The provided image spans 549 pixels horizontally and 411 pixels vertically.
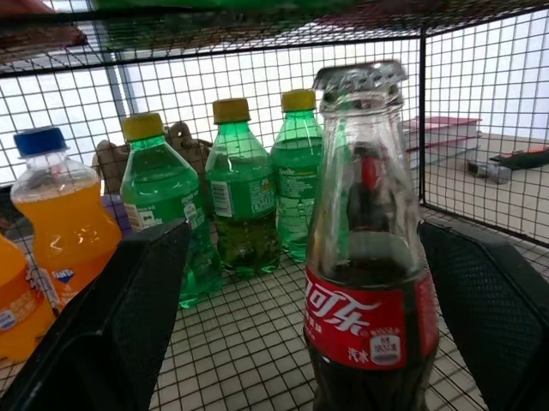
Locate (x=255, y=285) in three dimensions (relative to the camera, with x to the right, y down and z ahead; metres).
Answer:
(-0.018, 0.075, 0.316)

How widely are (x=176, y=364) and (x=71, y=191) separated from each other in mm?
145

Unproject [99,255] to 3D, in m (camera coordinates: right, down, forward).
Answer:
(-0.134, 0.038, 0.256)

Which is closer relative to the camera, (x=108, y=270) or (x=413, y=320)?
(x=108, y=270)

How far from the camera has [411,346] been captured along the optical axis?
0.115 metres

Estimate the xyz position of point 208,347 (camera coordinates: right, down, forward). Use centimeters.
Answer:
(-4.9, 10.5, 25.0)

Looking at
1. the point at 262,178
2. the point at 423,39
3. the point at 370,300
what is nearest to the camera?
the point at 370,300

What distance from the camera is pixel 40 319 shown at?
26.3 cm

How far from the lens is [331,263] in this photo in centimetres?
12.2

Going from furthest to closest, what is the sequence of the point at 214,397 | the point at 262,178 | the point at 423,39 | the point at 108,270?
the point at 423,39 > the point at 262,178 > the point at 214,397 > the point at 108,270

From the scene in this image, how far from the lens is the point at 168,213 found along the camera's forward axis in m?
0.254

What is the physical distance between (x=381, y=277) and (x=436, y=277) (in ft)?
0.077

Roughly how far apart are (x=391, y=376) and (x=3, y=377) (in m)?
0.275

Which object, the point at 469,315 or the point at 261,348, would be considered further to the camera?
the point at 261,348

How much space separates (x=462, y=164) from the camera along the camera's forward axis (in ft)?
1.887

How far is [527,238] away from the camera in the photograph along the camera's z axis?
1.088ft

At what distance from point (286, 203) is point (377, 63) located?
0.725 ft

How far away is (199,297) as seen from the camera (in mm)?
300

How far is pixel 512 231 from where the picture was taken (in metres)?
0.347

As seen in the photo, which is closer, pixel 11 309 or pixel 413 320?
pixel 413 320

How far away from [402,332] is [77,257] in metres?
0.230

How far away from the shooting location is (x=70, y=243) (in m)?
0.243

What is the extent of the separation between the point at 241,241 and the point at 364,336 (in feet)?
0.650
